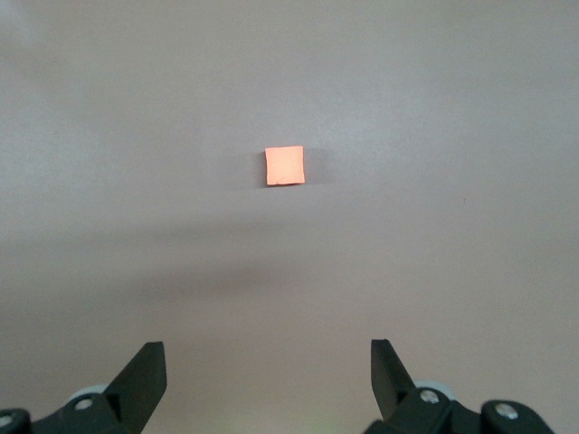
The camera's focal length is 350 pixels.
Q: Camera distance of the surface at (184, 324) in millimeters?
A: 657mm
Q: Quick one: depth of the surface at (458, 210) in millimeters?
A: 635mm
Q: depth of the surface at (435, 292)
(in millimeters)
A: 655mm
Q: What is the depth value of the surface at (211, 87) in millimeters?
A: 603mm
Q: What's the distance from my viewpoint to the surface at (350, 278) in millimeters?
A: 649mm
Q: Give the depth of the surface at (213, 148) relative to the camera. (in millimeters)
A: 617mm
